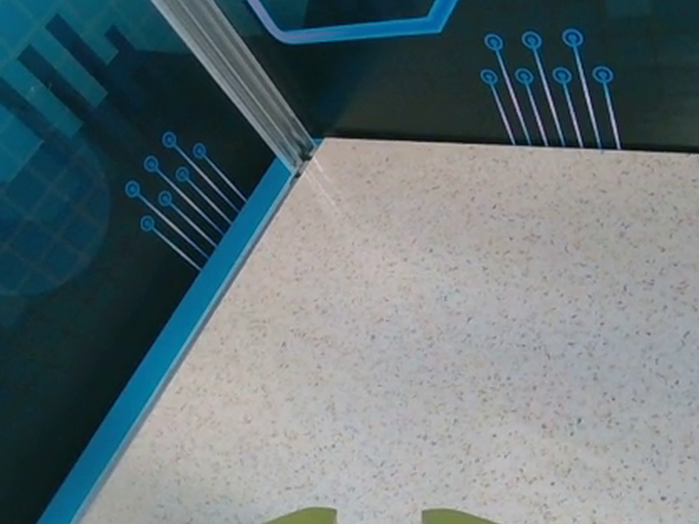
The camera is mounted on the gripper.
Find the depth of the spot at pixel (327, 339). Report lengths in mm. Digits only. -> 651
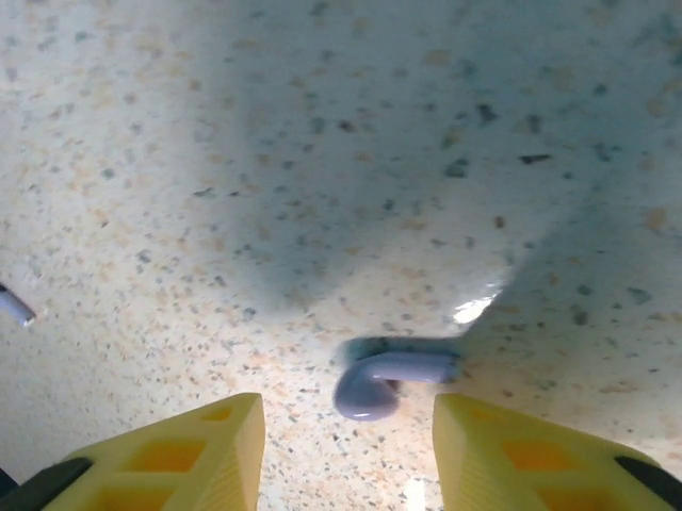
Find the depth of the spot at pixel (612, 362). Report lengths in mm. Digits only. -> 75
